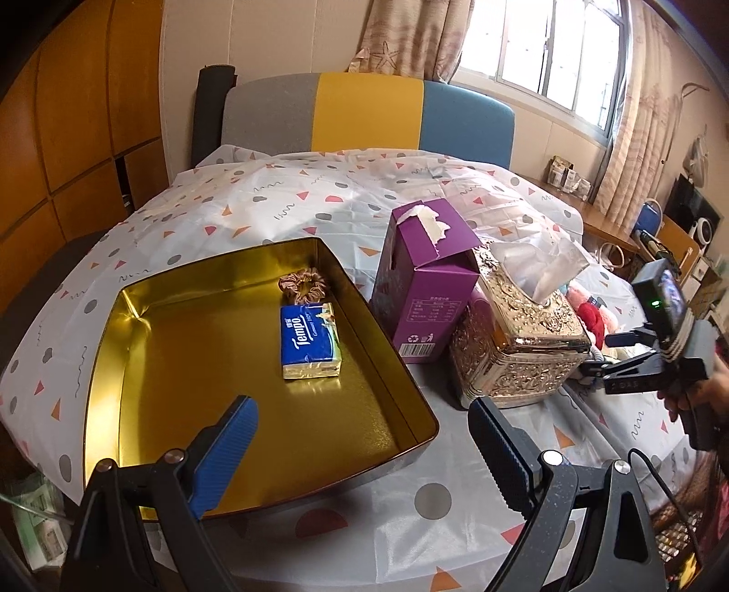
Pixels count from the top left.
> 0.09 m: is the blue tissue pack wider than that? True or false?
False.
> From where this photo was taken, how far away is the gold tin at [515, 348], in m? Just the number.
0.185
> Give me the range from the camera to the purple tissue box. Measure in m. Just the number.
0.208
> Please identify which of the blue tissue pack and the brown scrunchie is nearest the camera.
blue tissue pack
